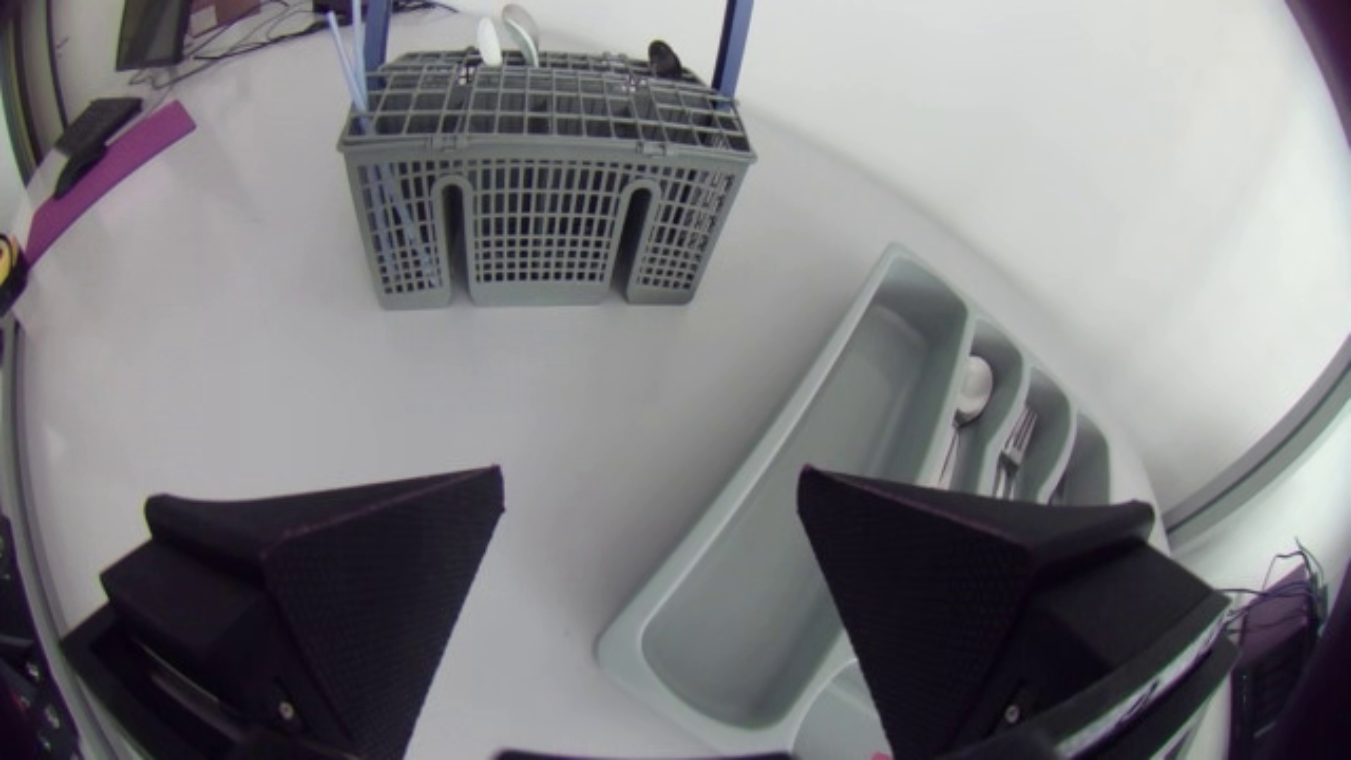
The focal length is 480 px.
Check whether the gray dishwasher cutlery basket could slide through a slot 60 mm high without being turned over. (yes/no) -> No
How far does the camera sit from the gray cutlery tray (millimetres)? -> 198 mm
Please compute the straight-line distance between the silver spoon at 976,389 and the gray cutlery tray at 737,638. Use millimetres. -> 265 mm
